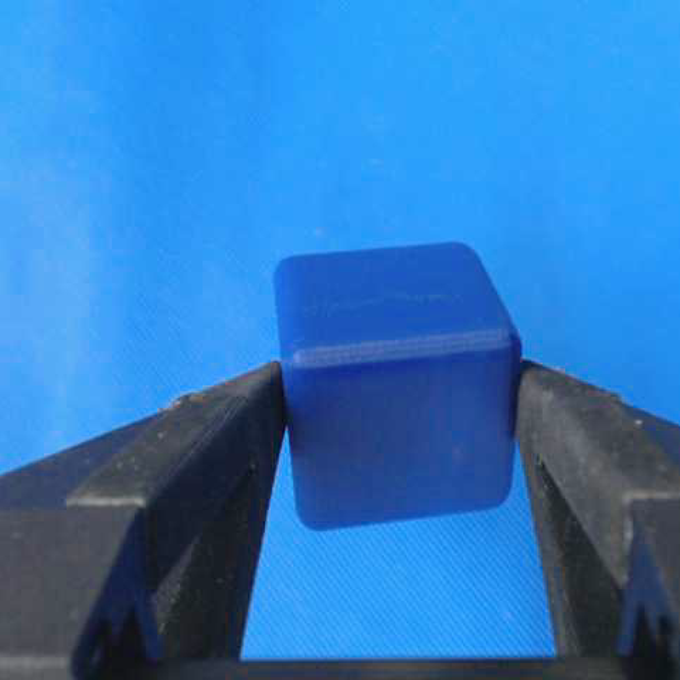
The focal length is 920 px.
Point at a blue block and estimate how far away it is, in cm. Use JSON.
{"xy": [394, 384], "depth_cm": 12.7}
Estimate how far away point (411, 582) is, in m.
0.23
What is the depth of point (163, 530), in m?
0.10
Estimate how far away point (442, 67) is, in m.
0.26
